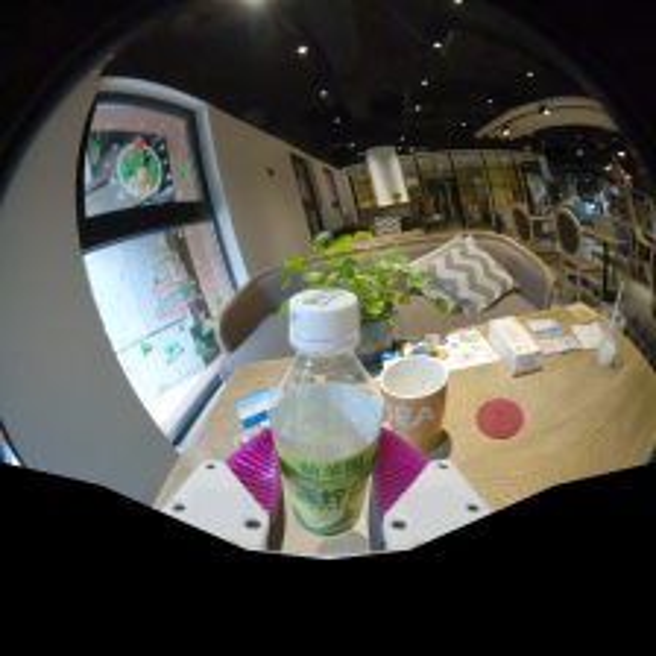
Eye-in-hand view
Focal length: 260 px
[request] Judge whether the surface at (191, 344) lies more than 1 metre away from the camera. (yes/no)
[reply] yes
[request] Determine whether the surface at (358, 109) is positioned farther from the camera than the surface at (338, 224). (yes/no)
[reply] no
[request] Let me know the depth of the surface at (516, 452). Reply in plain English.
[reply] The depth is 0.26 metres.
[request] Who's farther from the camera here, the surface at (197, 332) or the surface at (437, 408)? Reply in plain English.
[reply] The surface at (197, 332), by depth.
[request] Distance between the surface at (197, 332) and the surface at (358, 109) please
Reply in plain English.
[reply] It comes to 4.02 metres.
